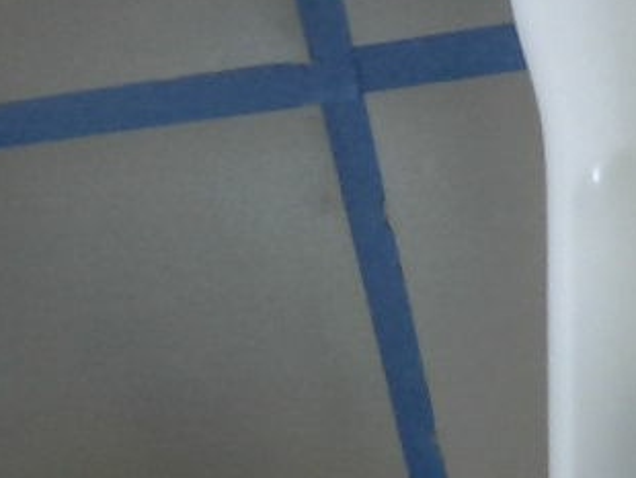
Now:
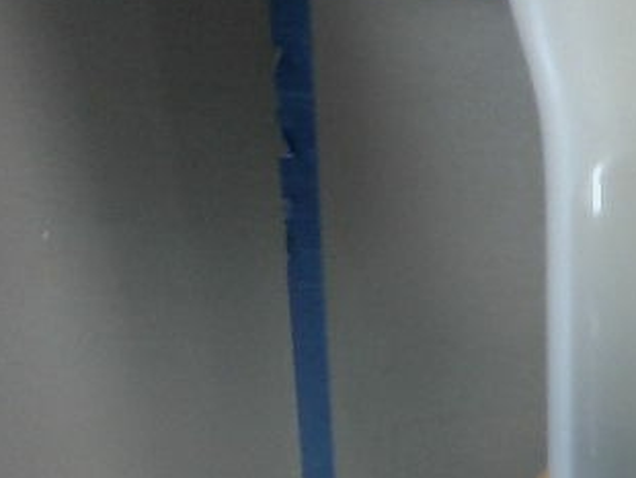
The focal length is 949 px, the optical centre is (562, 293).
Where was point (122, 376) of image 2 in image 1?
out of view
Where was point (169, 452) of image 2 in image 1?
out of view
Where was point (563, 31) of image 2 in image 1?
moved
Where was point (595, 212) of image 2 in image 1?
moved
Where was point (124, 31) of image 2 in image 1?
out of view
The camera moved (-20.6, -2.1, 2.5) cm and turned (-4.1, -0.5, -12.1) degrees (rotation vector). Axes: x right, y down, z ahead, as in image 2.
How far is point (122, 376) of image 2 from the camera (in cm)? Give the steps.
In image 1: out of view, so can't triangulate
Estimated depth: about 26.9 cm
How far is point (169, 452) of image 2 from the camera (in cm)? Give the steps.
In image 1: out of view, so can't triangulate
Estimated depth: about 27.8 cm
